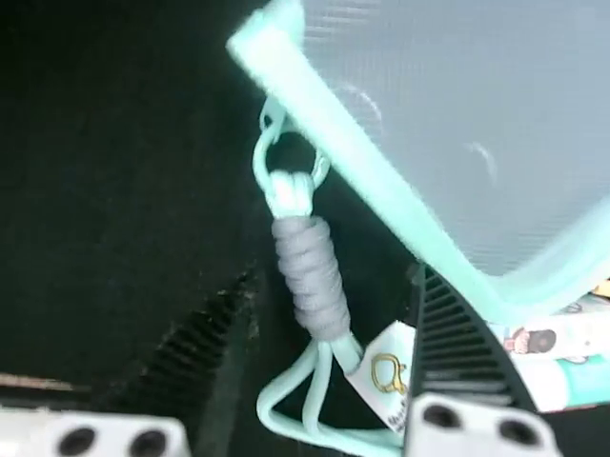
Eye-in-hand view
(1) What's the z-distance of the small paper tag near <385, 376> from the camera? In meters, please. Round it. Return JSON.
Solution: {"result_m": 0.14}
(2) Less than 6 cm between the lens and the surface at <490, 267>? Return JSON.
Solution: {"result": false}
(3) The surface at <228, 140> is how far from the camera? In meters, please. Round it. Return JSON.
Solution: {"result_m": 0.13}
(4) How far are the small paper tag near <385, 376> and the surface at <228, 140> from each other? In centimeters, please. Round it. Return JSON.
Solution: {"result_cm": 9}
